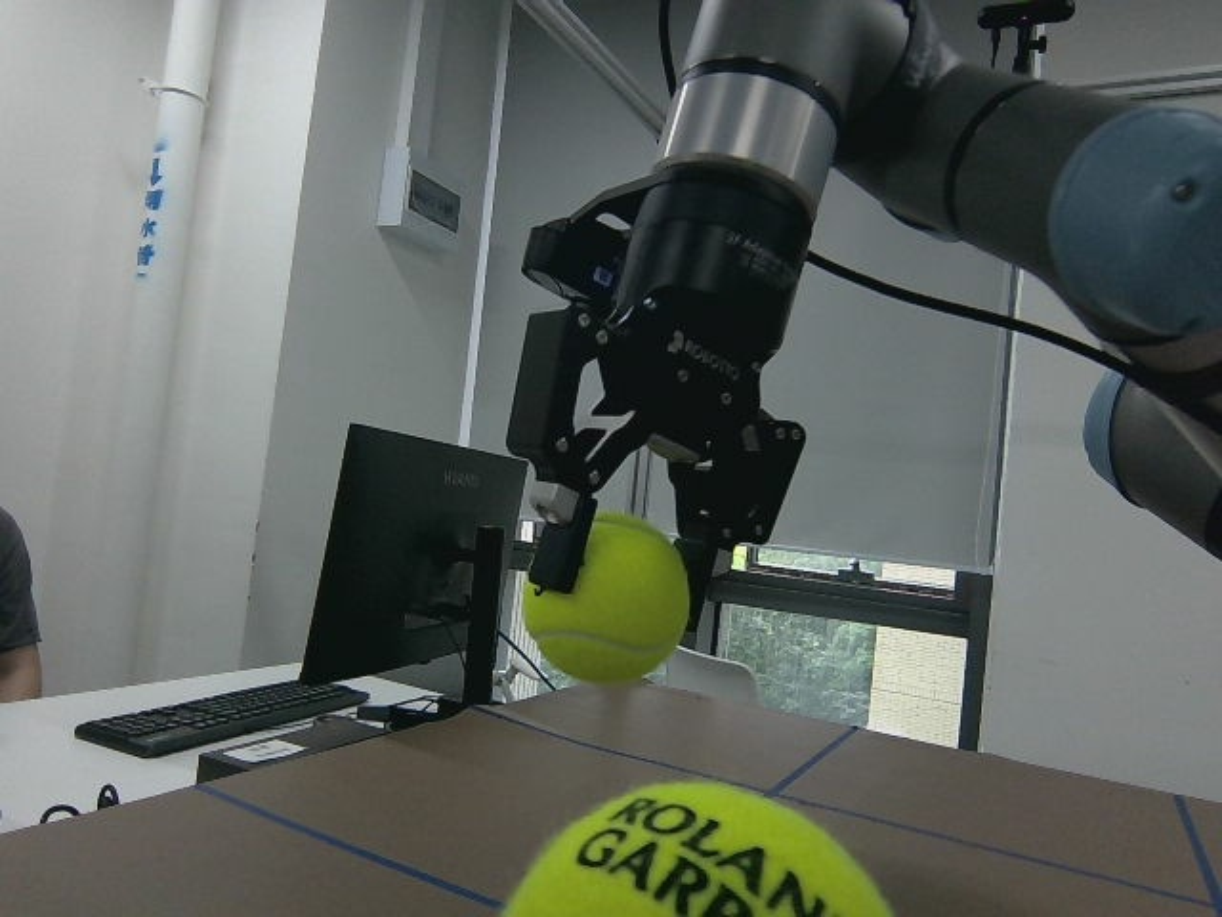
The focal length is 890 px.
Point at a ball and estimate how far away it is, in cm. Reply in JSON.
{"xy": [613, 629], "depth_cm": 32.1}
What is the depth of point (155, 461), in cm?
249.1
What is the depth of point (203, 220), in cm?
253.7
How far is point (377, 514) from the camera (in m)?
1.125
